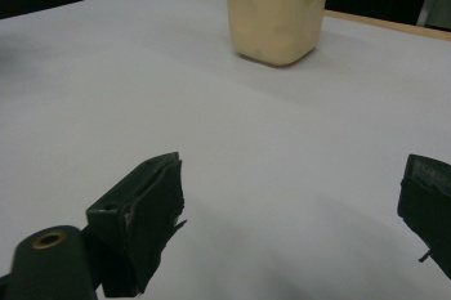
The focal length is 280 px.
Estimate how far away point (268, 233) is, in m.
0.154
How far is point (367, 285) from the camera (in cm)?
13.3
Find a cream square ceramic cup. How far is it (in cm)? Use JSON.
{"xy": [275, 25], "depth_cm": 26.1}
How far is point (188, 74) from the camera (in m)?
0.289
